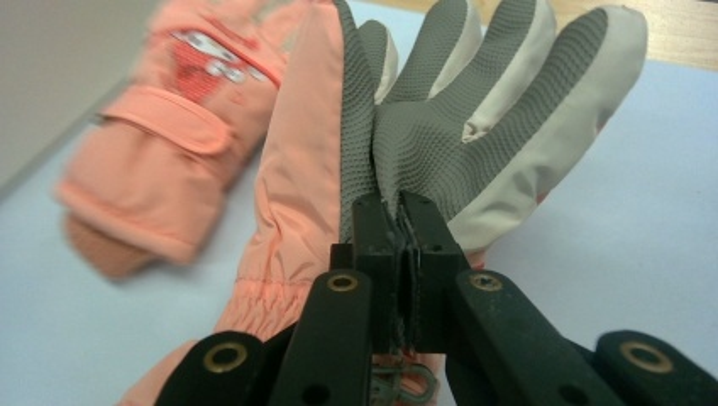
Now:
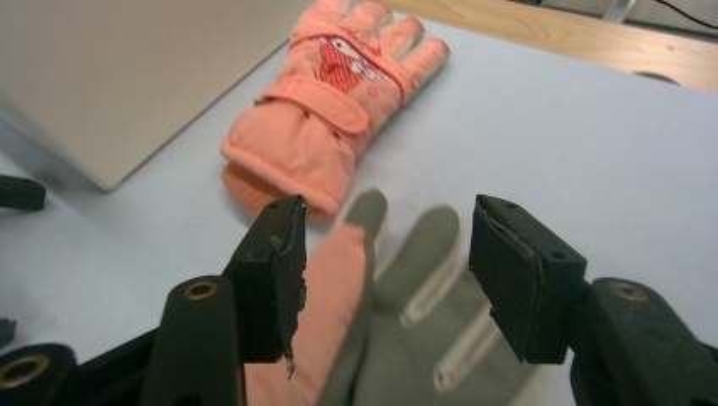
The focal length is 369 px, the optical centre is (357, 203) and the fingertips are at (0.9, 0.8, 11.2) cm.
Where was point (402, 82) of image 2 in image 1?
[280, 80]
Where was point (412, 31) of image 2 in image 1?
[304, 13]
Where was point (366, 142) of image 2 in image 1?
[239, 160]
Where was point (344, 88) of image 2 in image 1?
[200, 96]
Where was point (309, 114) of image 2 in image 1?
[150, 135]
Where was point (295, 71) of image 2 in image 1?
[138, 80]
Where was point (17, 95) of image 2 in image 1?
out of view
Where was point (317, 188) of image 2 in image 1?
[160, 230]
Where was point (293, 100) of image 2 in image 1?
[128, 119]
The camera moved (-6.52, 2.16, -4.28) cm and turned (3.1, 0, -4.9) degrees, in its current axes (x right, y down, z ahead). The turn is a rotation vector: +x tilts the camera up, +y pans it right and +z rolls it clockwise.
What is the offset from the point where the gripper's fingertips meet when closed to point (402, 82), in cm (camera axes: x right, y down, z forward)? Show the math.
In image 1: (280, 80)
Lens distortion: small
Without the rotation = (280, 80) rotated by (-3.1, 0, 4.9) degrees = (291, 96)
Disparity in x = 291 − 402 = -111 px
Pixels from centre = 291 − 357 = -66 px
Depth = (focal length × move right − pixels from centre × move ahead) ÷ disparity = (369 × (-6.52) − (-66) × (-4.28)) ÷ (-111) = (-2405.88 − 282.48) ÷ (-111) = -2688.36 ÷ (-111) = 24.2 cm
Right of the camera = (x − centre x) × depth ÷ focal length = (402 − 357) × 24.2 ÷ 369 = 3.0 cm
Down from the camera = (y − centre y) × depth ÷ focal length = (82 − 203) × 24.2 ÷ 369 = -7.9 cm
From the fingertips = (right, down, depth) − fingertips = (3.0, -7.9, 24.2) − (0.9, 0.8, 11.2) = (2.1, -8.7, 13.0) cm
Between the fingers? no
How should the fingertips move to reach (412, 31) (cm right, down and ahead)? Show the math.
In image 1: (304, 13)
Lens distortion: small
Without the rotation = (304, 13) rotated by (-3.1, 0, 4.9) degrees = (321, 34)
Disparity in x = 321 − 412 = -91 px
Pixels from centre = 321 − 357 = -36 px
Depth = (focal length × move right − pixels from centre × move ahead) ÷ disparity = (369 × (-6.52) − (-36) × (-4.28)) ÷ (-91) = (-2405.88 − 154.08) ÷ (-91) = -2559.96 ÷ (-91) = 28.1 cm
Right of the camera ≈ 4.2 cm
Down from the camera ≈ -13.3 cm
From the fingertips = (right, down, depth) − fingertips = (4.2, -13.3, 28.1) − (0.9, 0.8, 11.2) = (3.3, -14.1, 16.9) cm
Between the fingers? no
